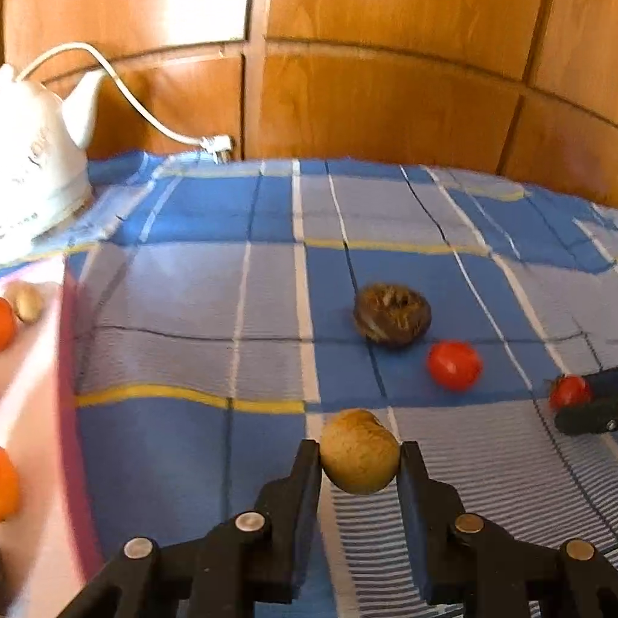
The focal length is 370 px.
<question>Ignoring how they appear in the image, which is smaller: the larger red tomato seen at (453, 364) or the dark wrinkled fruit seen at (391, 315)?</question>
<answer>the larger red tomato</answer>
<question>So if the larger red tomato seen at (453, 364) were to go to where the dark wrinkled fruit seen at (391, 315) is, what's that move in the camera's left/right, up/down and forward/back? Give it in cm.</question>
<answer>left by 3.2 cm, up by 2.7 cm, forward by 1.6 cm</answer>
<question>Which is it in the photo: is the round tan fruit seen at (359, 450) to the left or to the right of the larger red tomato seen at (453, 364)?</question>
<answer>left</answer>
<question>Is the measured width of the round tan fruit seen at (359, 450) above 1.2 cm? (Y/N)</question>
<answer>Y</answer>
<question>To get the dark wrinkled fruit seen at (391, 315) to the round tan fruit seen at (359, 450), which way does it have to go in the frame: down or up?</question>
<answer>down</answer>
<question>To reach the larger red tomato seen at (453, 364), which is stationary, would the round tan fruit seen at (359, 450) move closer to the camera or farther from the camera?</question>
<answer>farther</answer>
